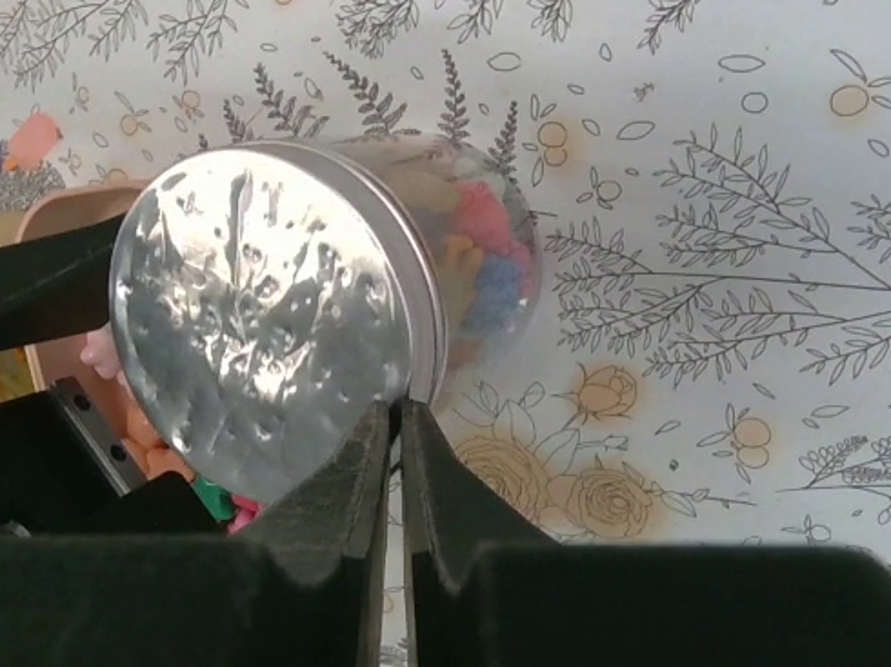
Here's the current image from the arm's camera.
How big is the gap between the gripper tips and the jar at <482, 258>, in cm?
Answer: 5.9 centimeters
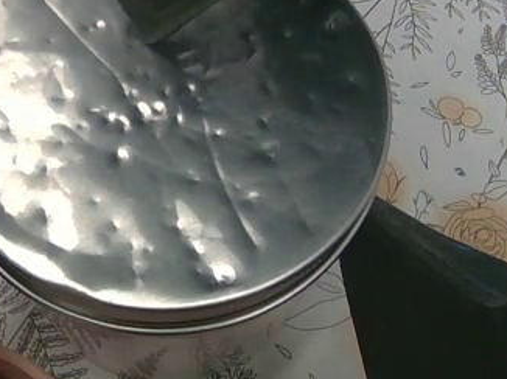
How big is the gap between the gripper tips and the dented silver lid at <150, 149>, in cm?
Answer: 4.8 centimeters
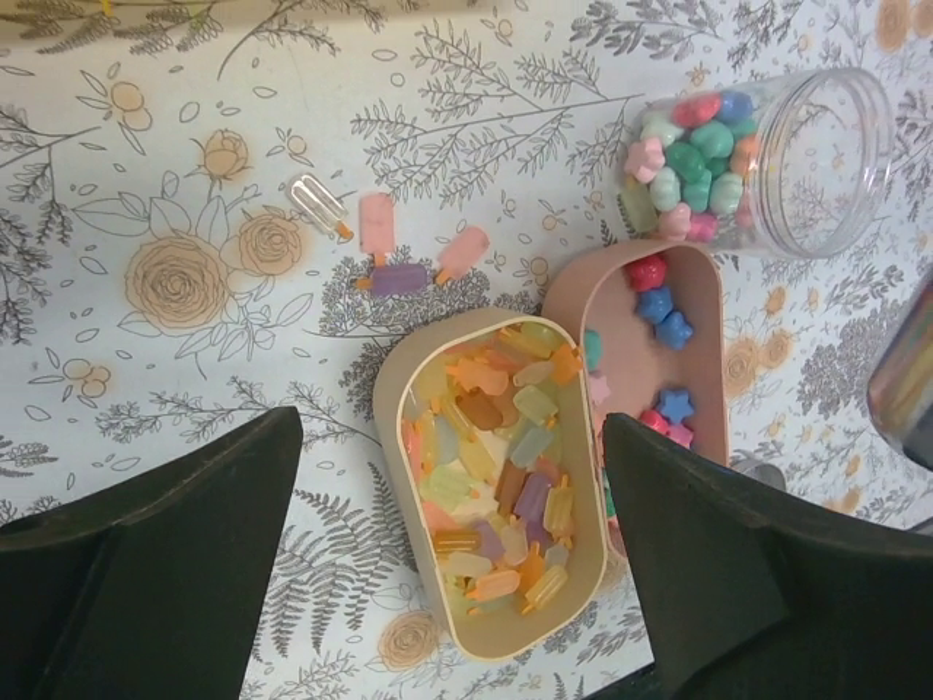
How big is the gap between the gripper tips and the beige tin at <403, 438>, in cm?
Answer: 12.3 centimeters
